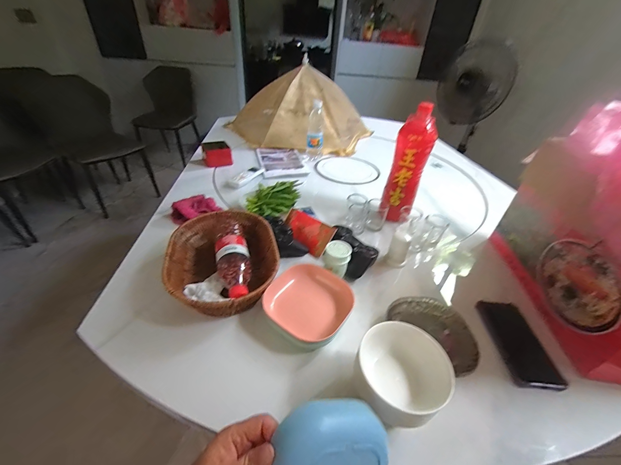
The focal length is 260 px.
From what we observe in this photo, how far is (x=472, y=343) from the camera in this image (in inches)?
17.22

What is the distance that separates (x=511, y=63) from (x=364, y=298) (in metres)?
2.04

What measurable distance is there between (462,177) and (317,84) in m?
0.77

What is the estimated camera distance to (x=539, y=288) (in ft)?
1.75

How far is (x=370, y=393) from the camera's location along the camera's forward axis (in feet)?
1.05

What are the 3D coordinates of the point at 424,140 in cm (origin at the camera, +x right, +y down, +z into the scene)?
(27.0, -21.7, 62.7)

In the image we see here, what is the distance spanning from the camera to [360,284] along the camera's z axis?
22.18 inches

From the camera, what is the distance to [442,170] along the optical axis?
1149 mm

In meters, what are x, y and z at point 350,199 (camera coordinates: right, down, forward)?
(0.113, -0.094, 0.745)

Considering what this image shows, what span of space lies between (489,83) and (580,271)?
1.89 meters

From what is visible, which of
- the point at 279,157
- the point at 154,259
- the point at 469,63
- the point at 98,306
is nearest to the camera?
the point at 98,306

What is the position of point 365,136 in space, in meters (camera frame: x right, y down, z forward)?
(0.304, -0.527, 1.451)

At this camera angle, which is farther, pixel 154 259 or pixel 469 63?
pixel 469 63

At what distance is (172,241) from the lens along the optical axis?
53.0 cm

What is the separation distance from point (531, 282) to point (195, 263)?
0.71 metres

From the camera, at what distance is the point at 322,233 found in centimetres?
62.6

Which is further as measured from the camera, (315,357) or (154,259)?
(154,259)

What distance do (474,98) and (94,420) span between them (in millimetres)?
2880

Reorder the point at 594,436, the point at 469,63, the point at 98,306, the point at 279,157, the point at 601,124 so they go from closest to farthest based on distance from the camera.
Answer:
the point at 594,436 < the point at 601,124 < the point at 98,306 < the point at 279,157 < the point at 469,63

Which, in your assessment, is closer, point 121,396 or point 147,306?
point 147,306

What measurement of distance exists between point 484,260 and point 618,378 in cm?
29.7

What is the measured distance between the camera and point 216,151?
3.236 ft

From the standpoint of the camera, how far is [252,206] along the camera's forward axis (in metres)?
0.71
